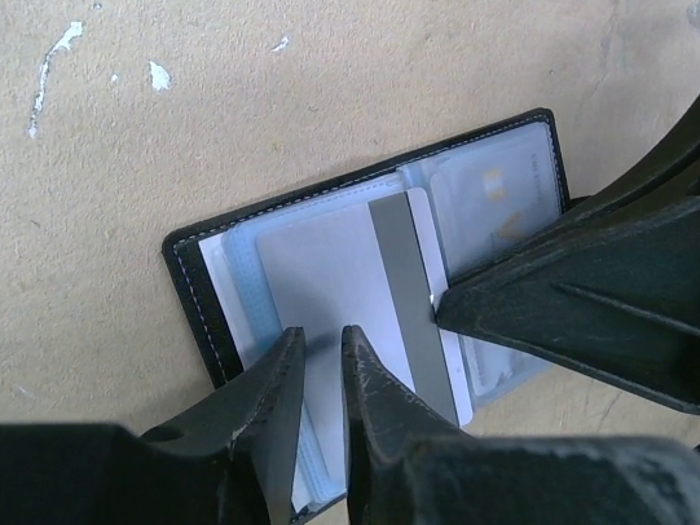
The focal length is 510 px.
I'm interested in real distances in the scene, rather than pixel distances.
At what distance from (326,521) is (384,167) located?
126mm

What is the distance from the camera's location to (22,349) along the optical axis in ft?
0.412

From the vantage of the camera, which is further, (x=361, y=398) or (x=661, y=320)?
(x=661, y=320)

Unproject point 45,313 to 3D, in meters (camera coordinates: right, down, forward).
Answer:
(-0.077, 0.013, 0.127)

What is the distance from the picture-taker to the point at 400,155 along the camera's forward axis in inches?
6.74

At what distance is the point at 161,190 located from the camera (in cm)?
13.6

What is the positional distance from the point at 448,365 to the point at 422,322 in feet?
0.070

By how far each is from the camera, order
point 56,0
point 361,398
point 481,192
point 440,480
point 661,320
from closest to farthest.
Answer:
point 440,480, point 361,398, point 56,0, point 661,320, point 481,192

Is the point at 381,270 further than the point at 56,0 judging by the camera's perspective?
Yes

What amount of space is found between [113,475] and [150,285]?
0.369 ft

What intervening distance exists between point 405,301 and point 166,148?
0.289 feet

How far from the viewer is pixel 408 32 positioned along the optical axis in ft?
0.547

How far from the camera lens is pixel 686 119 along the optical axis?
0.507 feet

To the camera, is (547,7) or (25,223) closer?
(25,223)

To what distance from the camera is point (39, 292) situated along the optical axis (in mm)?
125

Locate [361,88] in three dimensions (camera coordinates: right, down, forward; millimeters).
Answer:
(4, -56, 161)

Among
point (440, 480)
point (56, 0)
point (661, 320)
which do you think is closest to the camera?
point (440, 480)

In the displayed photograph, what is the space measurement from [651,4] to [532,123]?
0.099 m

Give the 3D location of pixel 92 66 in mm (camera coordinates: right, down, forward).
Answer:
(-64, -49, 124)

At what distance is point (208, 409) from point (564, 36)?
201mm

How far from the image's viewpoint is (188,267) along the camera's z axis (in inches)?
5.45

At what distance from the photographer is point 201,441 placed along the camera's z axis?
6.8 cm

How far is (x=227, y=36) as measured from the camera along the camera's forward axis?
0.455 feet
